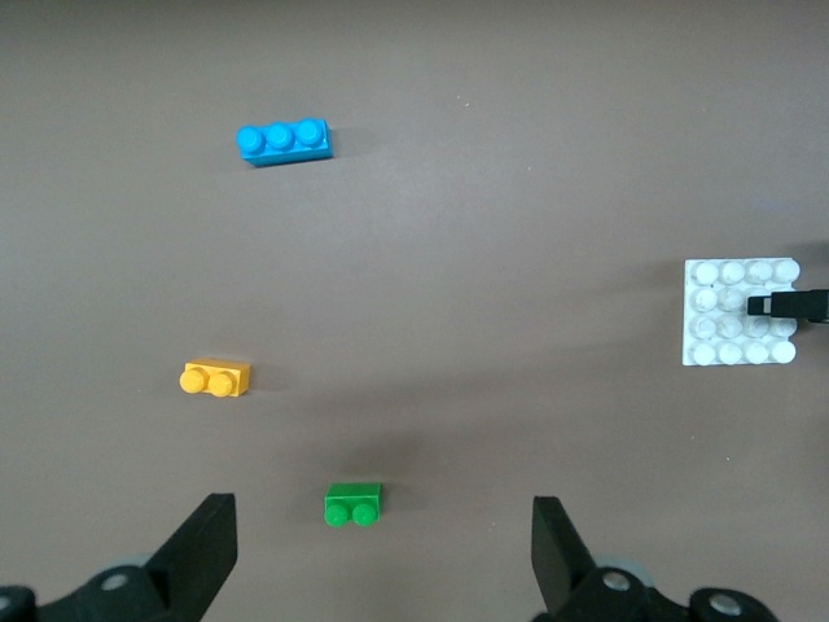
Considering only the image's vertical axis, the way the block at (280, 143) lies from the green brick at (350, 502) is up.
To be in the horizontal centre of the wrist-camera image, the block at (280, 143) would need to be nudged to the right.
